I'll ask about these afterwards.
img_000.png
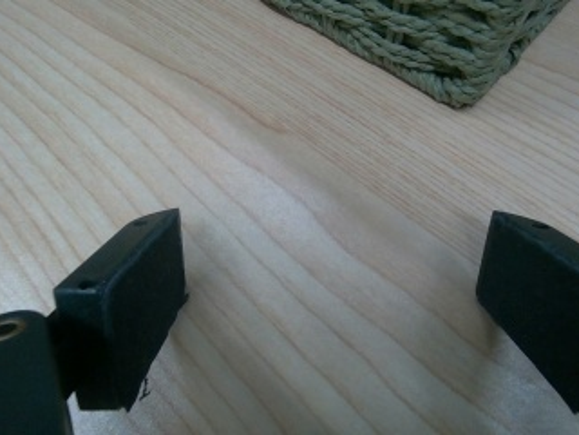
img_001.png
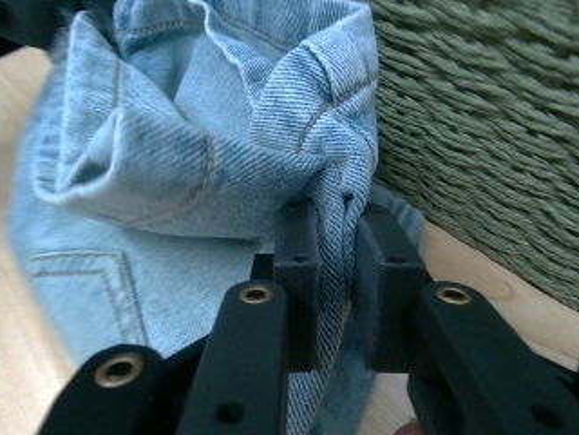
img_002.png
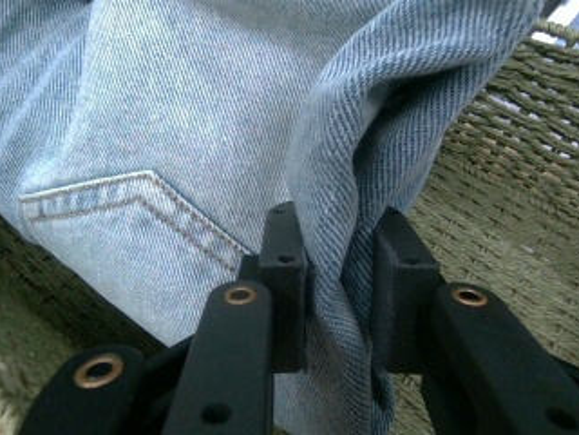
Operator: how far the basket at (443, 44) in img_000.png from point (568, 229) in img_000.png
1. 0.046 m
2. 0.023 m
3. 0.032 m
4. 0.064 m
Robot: 4.
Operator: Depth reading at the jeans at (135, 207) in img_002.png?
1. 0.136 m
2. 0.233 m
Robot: 1.
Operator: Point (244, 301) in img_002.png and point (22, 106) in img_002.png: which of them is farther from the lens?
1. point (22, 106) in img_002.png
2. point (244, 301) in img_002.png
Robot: 1.
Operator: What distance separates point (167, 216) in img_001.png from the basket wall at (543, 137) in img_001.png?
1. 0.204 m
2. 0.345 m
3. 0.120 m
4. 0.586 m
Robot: 3.
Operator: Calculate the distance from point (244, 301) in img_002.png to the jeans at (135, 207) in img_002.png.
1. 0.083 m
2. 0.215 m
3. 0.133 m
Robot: 1.
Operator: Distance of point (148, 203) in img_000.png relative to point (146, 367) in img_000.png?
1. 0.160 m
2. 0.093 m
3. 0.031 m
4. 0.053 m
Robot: 4.
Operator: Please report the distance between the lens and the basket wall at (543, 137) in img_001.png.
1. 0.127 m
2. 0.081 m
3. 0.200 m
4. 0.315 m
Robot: 1.
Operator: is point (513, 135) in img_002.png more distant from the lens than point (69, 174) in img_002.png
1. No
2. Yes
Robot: 2.
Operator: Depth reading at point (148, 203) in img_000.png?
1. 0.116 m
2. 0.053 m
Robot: 1.
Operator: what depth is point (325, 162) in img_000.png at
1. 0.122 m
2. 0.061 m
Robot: 1.
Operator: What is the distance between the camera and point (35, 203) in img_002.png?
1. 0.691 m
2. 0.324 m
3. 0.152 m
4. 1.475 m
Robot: 3.
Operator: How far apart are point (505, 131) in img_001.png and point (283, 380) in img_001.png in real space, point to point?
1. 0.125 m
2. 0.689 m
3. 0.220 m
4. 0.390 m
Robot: 1.
